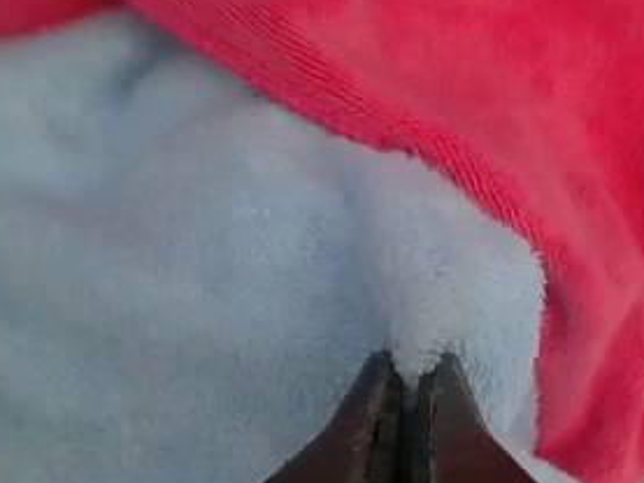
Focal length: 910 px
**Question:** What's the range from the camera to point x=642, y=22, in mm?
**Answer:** Point x=642, y=22 sits about 260 millimeters away.

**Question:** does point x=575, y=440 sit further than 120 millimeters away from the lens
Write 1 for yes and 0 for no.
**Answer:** 1

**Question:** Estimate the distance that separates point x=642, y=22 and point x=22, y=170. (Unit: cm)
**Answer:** Close to 17.7 centimeters.

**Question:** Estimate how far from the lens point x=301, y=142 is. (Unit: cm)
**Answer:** Around 20.0 centimeters.

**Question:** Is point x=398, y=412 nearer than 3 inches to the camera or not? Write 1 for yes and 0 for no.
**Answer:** 0

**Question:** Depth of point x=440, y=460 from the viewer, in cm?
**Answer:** It's about 9.7 centimeters away.

